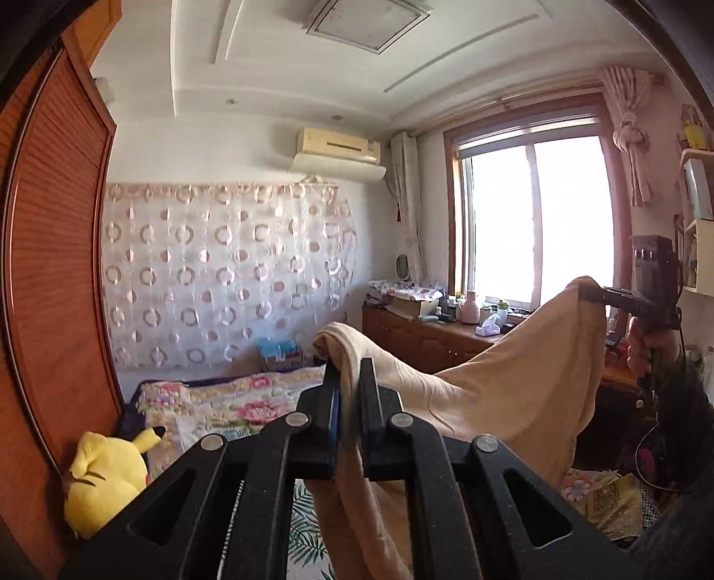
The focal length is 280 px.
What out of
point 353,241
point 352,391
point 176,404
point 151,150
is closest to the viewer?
point 352,391

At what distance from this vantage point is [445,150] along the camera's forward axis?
2.084 metres

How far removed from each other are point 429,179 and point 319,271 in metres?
1.317

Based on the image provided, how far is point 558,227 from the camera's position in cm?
144.7

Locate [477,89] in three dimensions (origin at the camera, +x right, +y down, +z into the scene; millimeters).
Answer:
(938, -1562, 1426)

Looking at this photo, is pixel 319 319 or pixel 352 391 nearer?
pixel 352 391

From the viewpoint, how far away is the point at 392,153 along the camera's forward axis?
2.454 m

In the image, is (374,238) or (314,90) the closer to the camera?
(314,90)

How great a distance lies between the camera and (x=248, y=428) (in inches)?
41.30

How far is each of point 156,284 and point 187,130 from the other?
1270 mm

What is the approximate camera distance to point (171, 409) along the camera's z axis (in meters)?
1.073

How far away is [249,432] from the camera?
3.377ft

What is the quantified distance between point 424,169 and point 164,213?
7.459 ft

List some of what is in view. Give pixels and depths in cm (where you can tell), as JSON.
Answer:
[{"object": "beige shirt", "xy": [513, 393], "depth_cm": 16.2}, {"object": "bed", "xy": [232, 402], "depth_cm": 127.4}, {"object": "cluttered wooden cabinet", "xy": [424, 339], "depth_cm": 198.8}, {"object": "yellow plush toy", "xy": [105, 482]}]

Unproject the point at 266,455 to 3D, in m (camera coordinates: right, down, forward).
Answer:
(-0.021, 0.039, 0.060)

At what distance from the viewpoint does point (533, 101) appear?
4.111 feet

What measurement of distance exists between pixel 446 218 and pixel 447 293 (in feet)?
2.123

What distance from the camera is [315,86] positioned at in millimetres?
1635
